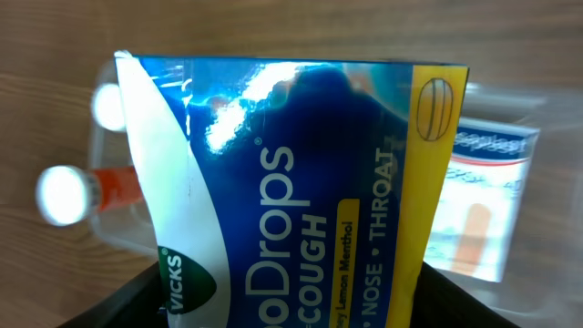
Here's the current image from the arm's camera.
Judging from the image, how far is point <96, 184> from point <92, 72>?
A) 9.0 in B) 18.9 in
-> A
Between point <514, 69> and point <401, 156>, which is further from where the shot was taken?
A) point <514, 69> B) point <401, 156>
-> A
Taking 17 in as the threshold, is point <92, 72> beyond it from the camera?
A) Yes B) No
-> B
